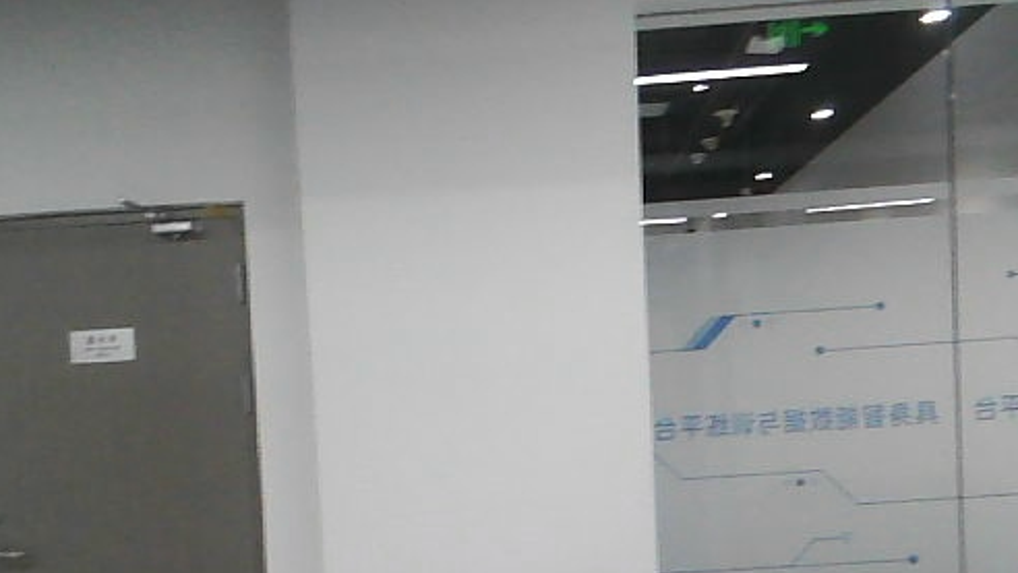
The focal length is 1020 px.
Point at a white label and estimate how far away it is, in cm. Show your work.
Pixel: (102, 342)
Endpoints: (69, 345), (135, 345)
Size in pixels = 135 - 69 = 66 px
Actual size ~ 22.5 cm
Distance from the camera = focal length * actual size / size in pixels = 1020 * 22.5 / 66 = 347.7 cm
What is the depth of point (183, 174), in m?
3.470
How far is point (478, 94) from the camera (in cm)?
321.6
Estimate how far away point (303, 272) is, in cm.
347.6
